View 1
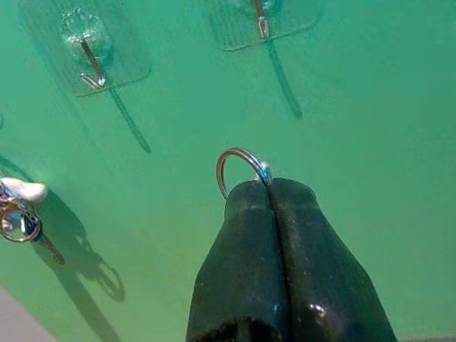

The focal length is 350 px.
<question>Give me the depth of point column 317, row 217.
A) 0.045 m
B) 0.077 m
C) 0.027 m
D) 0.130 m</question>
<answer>B) 0.077 m</answer>
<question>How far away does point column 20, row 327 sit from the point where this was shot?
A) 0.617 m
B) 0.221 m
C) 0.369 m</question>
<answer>C) 0.369 m</answer>
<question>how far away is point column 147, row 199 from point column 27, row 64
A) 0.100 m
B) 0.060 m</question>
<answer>A) 0.100 m</answer>
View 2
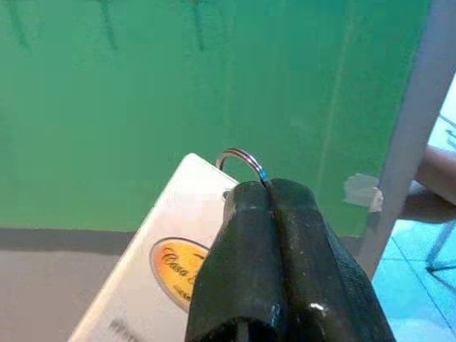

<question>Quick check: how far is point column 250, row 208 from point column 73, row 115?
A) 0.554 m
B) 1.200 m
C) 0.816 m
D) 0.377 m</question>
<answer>D) 0.377 m</answer>
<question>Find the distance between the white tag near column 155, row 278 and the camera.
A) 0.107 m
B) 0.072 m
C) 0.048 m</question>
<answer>A) 0.107 m</answer>
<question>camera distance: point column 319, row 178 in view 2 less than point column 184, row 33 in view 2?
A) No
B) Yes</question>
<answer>A) No</answer>
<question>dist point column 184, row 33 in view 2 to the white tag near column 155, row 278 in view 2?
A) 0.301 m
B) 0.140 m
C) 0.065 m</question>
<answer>A) 0.301 m</answer>
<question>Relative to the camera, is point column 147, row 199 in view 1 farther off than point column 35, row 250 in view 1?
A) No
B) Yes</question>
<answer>A) No</answer>
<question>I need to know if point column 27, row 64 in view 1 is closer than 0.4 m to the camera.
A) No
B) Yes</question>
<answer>B) Yes</answer>
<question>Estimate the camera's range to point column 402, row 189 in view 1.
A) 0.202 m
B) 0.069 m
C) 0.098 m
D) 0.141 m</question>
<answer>A) 0.202 m</answer>
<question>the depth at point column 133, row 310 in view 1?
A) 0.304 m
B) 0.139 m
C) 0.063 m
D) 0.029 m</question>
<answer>A) 0.304 m</answer>
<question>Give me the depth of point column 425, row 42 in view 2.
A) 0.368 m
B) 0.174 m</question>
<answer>A) 0.368 m</answer>
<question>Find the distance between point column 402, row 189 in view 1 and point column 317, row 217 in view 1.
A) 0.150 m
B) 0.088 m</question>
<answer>A) 0.150 m</answer>
